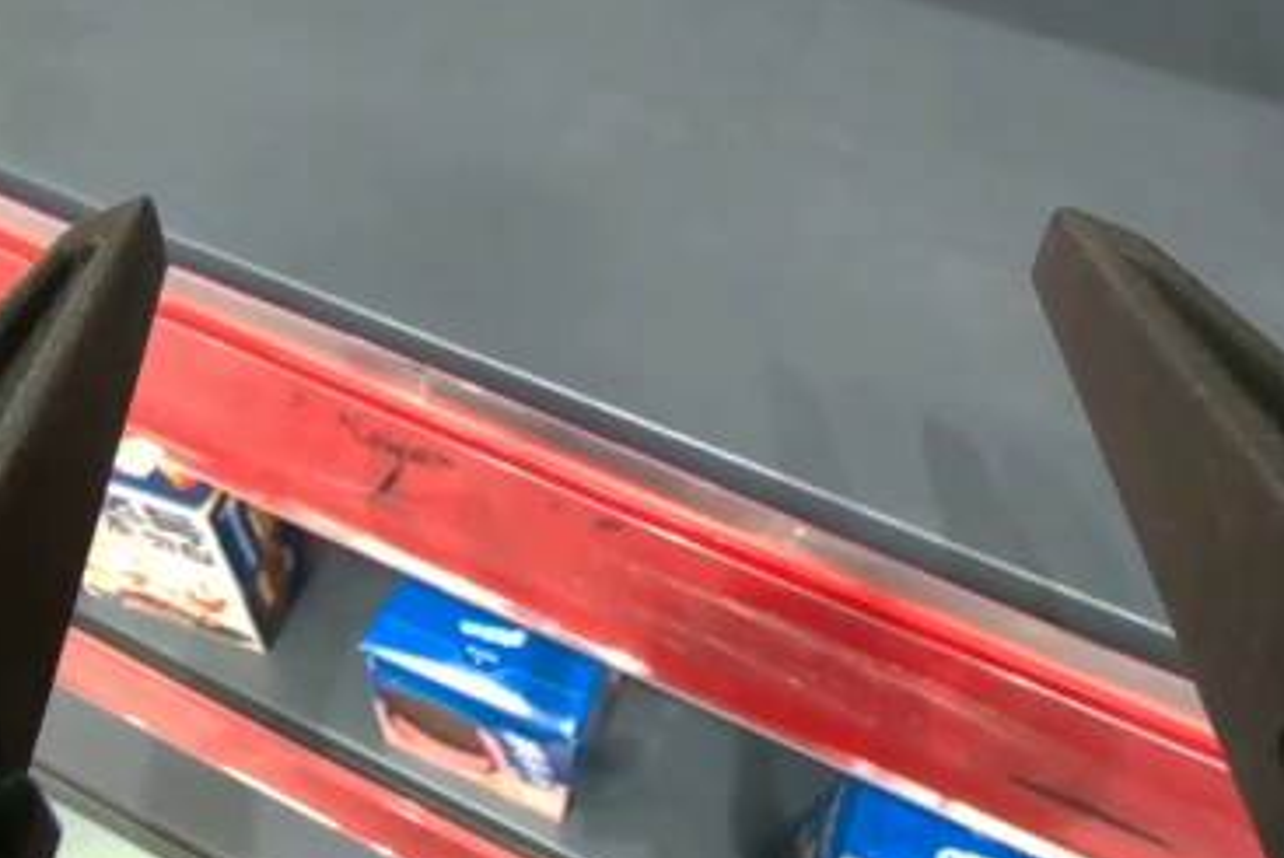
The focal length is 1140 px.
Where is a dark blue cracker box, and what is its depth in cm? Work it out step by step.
Pixel: (488, 695)
Edge pixels: (366, 644), (586, 745)
Span in the image = sqrt((586 - 366)^2 + (745 - 644)^2) = 242 px
True span: about 9.1 cm
Distance = focal length * true span / span in the image = 1140 * 9.1 / 242 = 42.9 cm
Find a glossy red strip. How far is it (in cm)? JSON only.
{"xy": [736, 607], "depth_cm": 21.4}
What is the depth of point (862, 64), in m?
0.271
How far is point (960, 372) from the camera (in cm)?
22.3
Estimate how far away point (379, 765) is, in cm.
51.6
